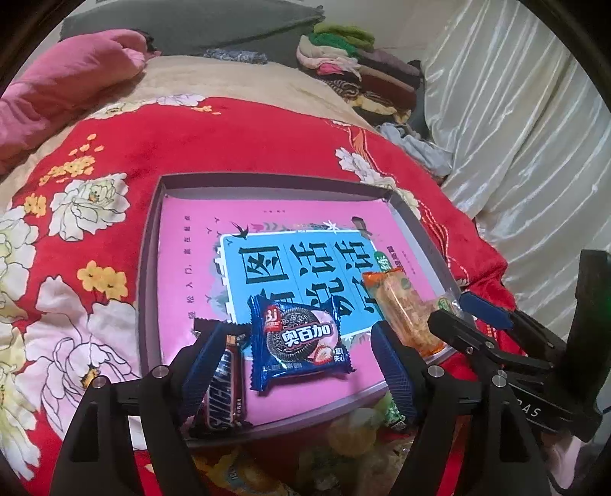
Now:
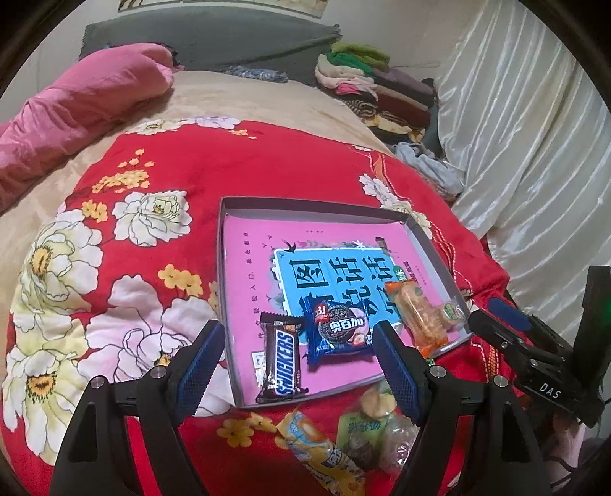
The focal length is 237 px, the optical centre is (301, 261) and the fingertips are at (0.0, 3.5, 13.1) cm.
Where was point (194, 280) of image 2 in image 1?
[117, 279]
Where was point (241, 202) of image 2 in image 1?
[185, 181]
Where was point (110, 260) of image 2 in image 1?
[40, 260]
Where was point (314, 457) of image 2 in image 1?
out of view
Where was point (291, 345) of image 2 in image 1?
[229, 364]
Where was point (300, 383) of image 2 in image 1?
[243, 414]
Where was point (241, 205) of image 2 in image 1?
[185, 184]
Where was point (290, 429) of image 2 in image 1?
[228, 477]
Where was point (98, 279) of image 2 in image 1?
[28, 282]
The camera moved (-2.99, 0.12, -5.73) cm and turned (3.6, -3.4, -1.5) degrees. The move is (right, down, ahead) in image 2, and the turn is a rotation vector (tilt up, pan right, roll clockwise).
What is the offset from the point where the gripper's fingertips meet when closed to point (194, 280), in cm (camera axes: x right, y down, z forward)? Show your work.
In image 1: (117, 279)
Lens distortion: too large to triangulate
Estimated depth ≈ 19.9 cm
Right of the camera ≈ -9.7 cm
Down from the camera ≈ 1.7 cm
From the fingertips = (right, down, depth) - fingertips = (-9.7, 1.7, 19.9) - (0.0, 3.5, 13.1) = (-9.7, -1.8, 6.8) cm
Between the fingers? no
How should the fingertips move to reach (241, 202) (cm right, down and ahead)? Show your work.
In image 1: (185, 181)
Lens distortion: too large to triangulate
Estimated depth ≈ 27.3 cm
Right of the camera ≈ -7.2 cm
Down from the camera ≈ -7.1 cm
From the fingertips = (right, down, depth) - fingertips = (-7.2, -7.1, 27.3) - (0.0, 3.5, 13.1) = (-7.2, -10.6, 14.2) cm
Between the fingers? no
